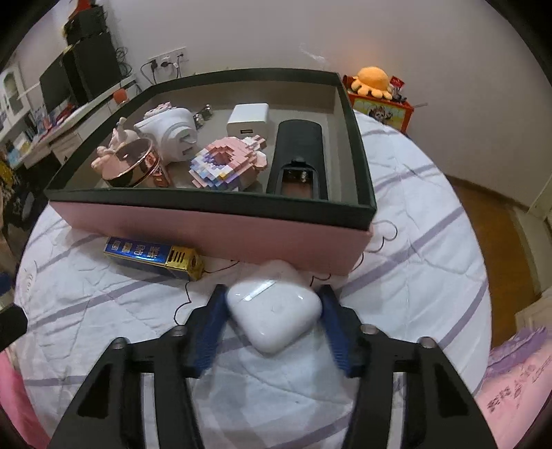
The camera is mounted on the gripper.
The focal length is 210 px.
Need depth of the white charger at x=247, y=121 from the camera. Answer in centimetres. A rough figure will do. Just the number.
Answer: 18
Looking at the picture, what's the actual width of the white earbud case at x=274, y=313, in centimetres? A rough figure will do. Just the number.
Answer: 4
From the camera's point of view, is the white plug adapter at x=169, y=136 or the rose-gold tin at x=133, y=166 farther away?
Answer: white plug adapter
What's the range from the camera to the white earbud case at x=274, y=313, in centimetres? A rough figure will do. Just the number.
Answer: 10
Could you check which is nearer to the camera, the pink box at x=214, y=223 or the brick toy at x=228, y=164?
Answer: pink box
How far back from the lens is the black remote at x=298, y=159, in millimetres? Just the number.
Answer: 155
